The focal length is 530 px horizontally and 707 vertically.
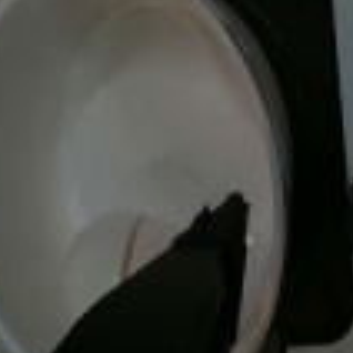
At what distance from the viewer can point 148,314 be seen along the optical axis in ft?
0.291

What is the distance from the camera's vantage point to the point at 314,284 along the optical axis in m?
0.174

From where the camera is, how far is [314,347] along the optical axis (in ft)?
0.585

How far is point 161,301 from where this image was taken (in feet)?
0.303

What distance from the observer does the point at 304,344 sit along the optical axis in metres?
0.180

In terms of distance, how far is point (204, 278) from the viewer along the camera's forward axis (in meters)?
0.099

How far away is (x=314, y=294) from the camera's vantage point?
175 mm

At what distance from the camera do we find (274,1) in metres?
0.163

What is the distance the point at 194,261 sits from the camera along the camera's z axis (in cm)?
10.5
